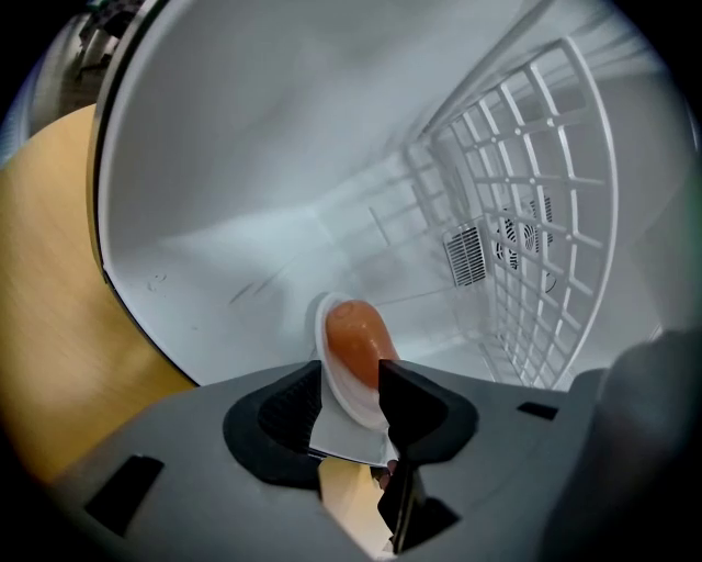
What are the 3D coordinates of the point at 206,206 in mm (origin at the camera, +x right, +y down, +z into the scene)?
(-69, -35, 60)

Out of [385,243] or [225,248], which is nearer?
[225,248]

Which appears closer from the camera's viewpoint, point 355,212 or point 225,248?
point 225,248

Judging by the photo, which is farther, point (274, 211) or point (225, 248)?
point (274, 211)

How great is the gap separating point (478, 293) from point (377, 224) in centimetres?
21.2

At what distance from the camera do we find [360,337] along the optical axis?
0.117 m

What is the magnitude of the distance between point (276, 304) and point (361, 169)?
177mm

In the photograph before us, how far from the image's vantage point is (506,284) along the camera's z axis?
0.220 m

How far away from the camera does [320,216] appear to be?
0.710 ft

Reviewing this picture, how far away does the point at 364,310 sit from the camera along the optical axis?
120mm

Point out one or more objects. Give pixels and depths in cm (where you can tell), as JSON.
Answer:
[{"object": "white plate", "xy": [325, 326]}, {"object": "white wire rack", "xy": [544, 209]}, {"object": "orange sausage", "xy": [353, 335], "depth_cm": 11.9}, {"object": "white fridge", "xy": [251, 188]}]

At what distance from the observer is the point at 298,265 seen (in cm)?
15.0

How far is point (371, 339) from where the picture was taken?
0.377 feet

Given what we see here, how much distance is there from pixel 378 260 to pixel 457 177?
0.514ft

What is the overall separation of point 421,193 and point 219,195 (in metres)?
0.210

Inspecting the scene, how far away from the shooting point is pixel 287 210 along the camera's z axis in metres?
0.157

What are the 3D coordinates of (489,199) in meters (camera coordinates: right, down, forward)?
(0.183, -0.108, 0.170)

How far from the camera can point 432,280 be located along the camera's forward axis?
245 mm
